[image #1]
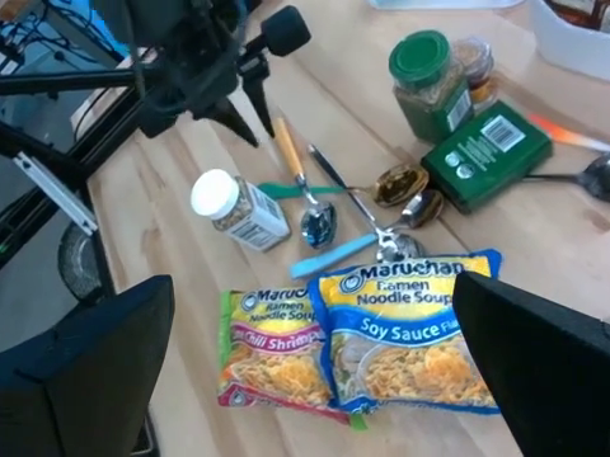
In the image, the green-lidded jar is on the right.
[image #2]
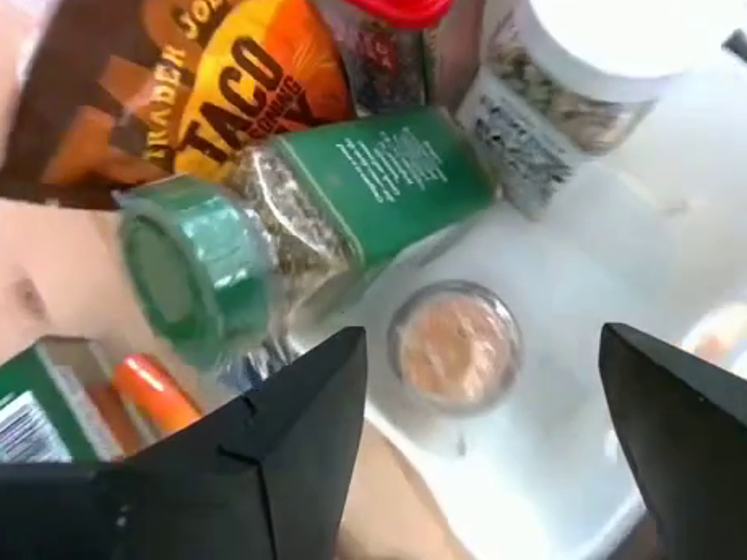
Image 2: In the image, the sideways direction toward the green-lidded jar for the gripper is left.
